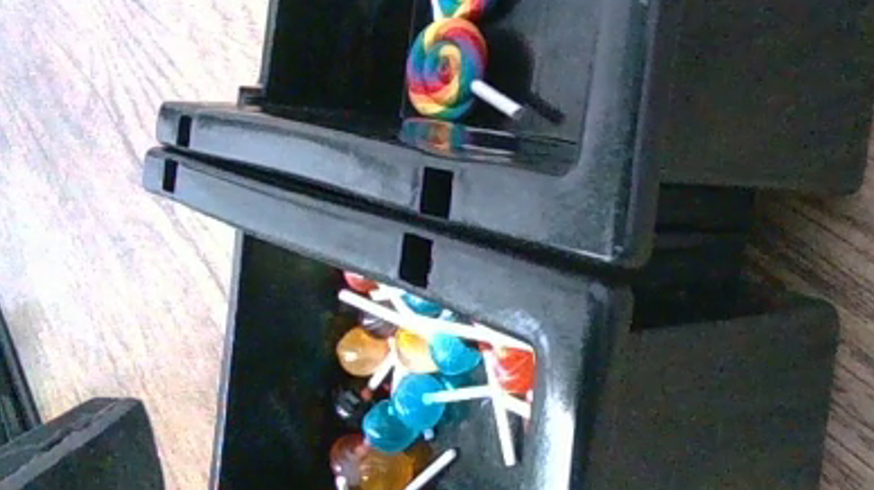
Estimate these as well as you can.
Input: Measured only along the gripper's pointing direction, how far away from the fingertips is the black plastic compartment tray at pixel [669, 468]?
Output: approx. 21 mm
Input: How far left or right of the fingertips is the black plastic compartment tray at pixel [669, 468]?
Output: right by 16 mm
